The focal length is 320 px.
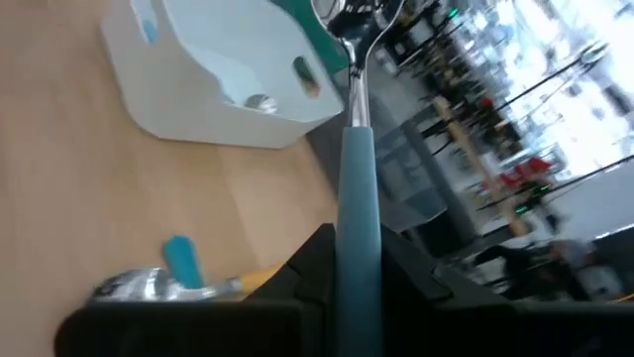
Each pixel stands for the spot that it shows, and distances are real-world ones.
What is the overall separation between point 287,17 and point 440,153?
3239 mm

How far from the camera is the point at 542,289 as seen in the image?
8.612 feet

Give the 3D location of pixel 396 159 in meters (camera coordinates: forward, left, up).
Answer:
(0.498, -0.121, 0.032)

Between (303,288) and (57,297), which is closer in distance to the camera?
(303,288)

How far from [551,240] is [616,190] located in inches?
27.86

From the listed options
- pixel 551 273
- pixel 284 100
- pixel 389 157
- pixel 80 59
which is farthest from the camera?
pixel 551 273

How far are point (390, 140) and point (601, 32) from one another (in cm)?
380.4

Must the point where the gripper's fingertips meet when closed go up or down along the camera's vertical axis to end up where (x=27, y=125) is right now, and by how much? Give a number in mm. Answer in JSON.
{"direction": "up", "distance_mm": 49}

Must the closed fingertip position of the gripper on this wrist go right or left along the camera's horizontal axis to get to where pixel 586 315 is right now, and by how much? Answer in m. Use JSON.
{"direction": "right", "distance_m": 0.018}

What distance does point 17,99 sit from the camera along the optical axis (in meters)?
0.179

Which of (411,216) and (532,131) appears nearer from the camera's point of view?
(411,216)

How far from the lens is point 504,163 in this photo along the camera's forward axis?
10.418 feet

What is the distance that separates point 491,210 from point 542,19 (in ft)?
6.910

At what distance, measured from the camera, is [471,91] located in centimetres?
355.2

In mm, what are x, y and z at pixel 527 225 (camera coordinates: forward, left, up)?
(2701, -1774, -392)

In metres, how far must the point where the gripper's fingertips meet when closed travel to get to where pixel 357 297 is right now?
0.035

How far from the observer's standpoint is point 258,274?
0.238 meters

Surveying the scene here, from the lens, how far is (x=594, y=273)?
2.447m

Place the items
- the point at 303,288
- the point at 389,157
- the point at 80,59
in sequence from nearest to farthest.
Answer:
the point at 303,288, the point at 80,59, the point at 389,157

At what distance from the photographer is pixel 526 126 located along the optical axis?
10.556 feet

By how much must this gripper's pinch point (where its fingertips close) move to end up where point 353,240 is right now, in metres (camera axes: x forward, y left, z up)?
(-0.024, 0.002, 0.002)

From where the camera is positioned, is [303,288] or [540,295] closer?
[303,288]

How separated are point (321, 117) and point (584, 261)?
3190 mm

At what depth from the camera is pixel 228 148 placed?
297 millimetres

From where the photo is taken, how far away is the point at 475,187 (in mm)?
3080

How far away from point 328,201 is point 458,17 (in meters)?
4.217

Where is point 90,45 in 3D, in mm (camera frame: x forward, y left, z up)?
(236, 171, 100)
